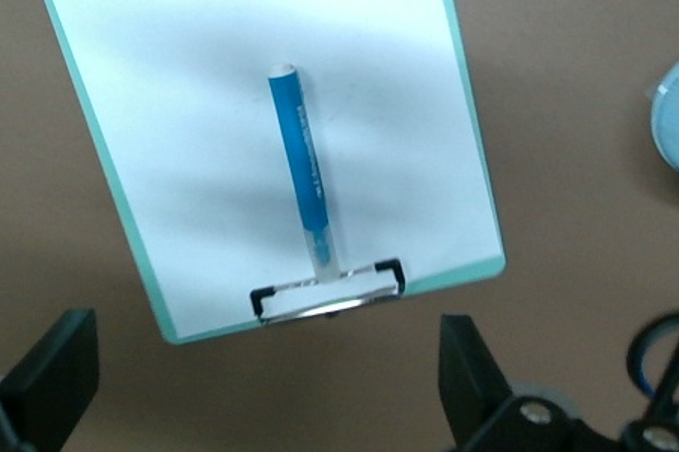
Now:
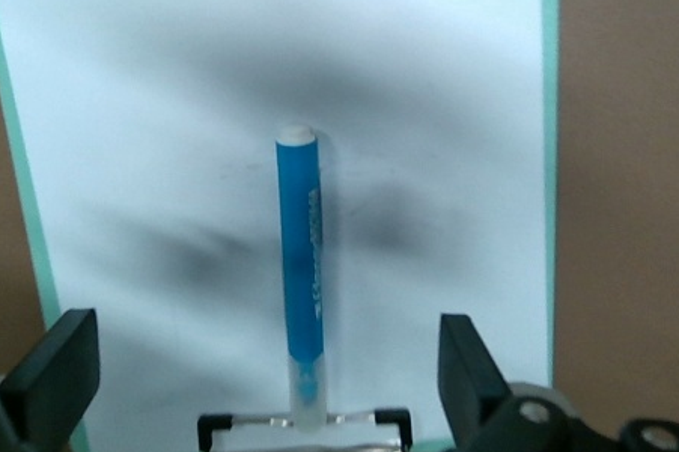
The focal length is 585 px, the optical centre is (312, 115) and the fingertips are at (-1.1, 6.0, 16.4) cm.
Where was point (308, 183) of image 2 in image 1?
[295, 102]
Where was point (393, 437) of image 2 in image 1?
[391, 279]
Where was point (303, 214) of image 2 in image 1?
[296, 123]
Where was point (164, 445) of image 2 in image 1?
[230, 317]
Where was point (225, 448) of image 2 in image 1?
[272, 310]
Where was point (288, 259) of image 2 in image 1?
[291, 160]
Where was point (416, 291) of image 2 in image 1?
[387, 168]
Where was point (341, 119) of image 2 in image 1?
[310, 55]
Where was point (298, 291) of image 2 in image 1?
[303, 181]
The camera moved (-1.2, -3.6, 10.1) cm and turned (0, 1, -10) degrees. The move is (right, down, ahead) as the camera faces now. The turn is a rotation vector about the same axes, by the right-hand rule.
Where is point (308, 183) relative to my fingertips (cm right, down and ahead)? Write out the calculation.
Same point in image 1: (295, 102)
Lens distortion: small
Corrected for the turn = (295, 102) rotated by (0, -1, 10) degrees = (287, 98)
Shift in y = 98 - 183 = -85 px
Pixels from centre = 98 - 115 = -17 px
Depth = (focal length · move down - pixels from centre · move ahead) / shift = (585 · (-3.6) - (-17) · 10.1) / (-85) = (-2106 - (-171.7)) / (-85) = -1934.3 / (-85) = 22.8 cm
Right of the camera = (x - centre x) · depth / focal length = (308 - 312) · 22.8 / 585 = -0.2 cm
Down from the camera = (y - centre y) · depth / focal length = (183 - 115) · 22.8 / 585 = 2.7 cm
Offset = (right, down, depth) - fingertips = (-0.2, 2.7, 22.8) - (-1.1, 6.0, 16.4) = (0.9, -3.3, 6.4) cm
Is that point where the fingertips would close? no
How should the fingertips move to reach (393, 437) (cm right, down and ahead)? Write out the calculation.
Same point in image 1: (391, 279)
Lens distortion: small
Corrected for the turn = (391, 279) rotated by (0, -1, 10) degrees = (351, 289)
Shift in y = 289 - 437 = -148 px
Pixels from centre = 289 - 115 = 174 px
Depth = (focal length · move down - pixels from centre · move ahead) / shift = (585 · (-3.6) - 174 · 10.1) / (-148) = (-2106 - 1757.4) / (-148) = -3863.4 / (-148) = 26.1 cm
Right of the camera ≈ 3.7 cm
Down from the camera ≈ 14.5 cm
Offset = (right, down, depth) - fingertips = (3.7, 14.5, 26.1) - (-1.1, 6.0, 16.4) = (4.8, 8.5, 9.7) cm
Is that point where the fingertips would close? no
